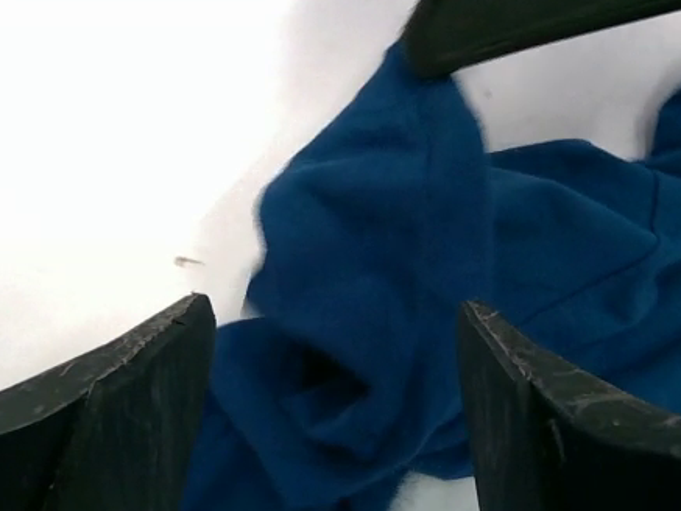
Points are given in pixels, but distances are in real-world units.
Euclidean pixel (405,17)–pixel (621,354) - 17.4 cm
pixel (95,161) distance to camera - 25.9 cm
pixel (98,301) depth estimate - 24.6 cm
